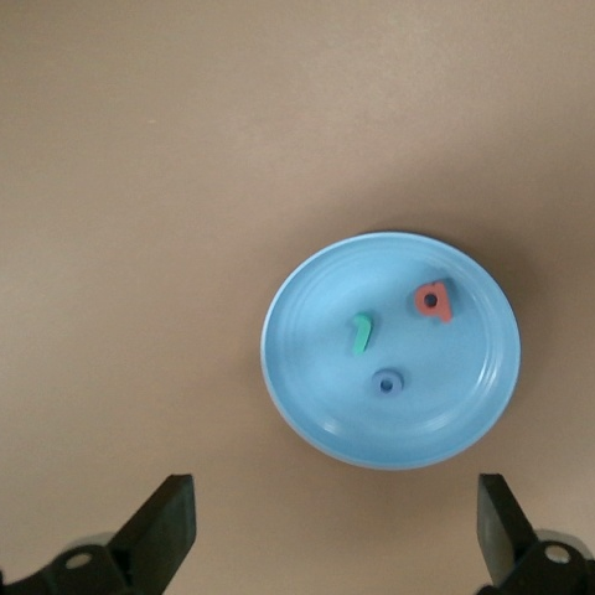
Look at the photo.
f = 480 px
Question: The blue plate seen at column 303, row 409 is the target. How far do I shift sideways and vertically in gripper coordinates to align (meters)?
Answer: Left 0.044 m / down 0.045 m.

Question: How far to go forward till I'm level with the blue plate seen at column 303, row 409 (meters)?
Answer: 0.226 m.

